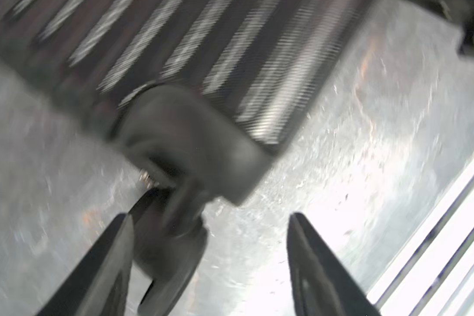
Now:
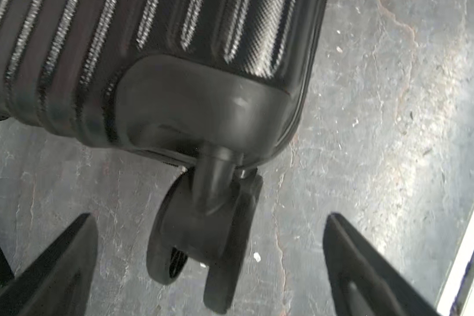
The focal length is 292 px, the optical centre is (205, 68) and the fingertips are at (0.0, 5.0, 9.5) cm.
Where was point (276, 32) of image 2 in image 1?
[284, 110]
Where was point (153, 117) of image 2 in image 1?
[157, 136]
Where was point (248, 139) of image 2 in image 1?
[231, 189]
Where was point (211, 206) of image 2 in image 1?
[179, 232]
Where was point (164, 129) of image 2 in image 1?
[159, 146]
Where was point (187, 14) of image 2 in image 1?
[215, 68]
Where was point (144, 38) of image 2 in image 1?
[173, 69]
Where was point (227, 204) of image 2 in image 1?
[191, 234]
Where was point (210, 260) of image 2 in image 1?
[159, 277]
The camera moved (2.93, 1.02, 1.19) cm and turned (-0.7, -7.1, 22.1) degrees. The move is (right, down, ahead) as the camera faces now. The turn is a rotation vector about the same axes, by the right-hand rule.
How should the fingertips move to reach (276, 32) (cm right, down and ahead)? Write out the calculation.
Same point in image 1: (284, 110)
Lens distortion: small
Corrected for the turn = (284, 110) rotated by (0.7, 7.1, -22.1) degrees = (333, 67)
Parallax in x = 333 - 276 = 57 px
Pixels from centre = 333 - 205 = 128 px
Depth = (focal length * move right - pixels from centre * move ahead) / parallax = (292 * 2.93 - 128 * 1.19) / 57 = (855.56 - 152.32) / 57 = 703.24 / 57 = 12.3 cm
Right of the camera = (x - centre x) * depth / focal length = (276 - 205) * 12.3 / 292 = 3.0 cm
Down from the camera = (y - centre y) * depth / focal length = (32 - 68) * 12.3 / 292 = -1.5 cm
Offset = (right, down, depth) - fingertips = (3.0, -1.5, 12.3) - (0.0, 5.0, 9.5) = (3.0, -6.5, 2.8) cm
Would the fingertips close on that exact spot? no
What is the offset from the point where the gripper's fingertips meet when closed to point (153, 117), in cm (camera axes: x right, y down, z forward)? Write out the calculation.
Same point in image 1: (157, 136)
Lens distortion: small
Corrected for the turn = (157, 136) rotated by (0.7, 7.1, -22.1) degrees = (221, 138)
Parallax in x = 221 - 153 = 68 px
Pixels from centre = 221 - 205 = 16 px
Depth = (focal length * move right - pixels from centre * move ahead) / parallax = (292 * 2.93 - 16 * 1.19) / 68 = (855.56 - 19.04) / 68 = 836.52 / 68 = 12.3 cm
Right of the camera ≈ -2.2 cm
Down from the camera ≈ 1.9 cm
Offset = (right, down, depth) - fingertips = (-2.2, 1.9, 12.3) - (0.0, 5.0, 9.5) = (-2.2, -3.1, 2.8) cm
Would the fingertips close on that exact spot? no
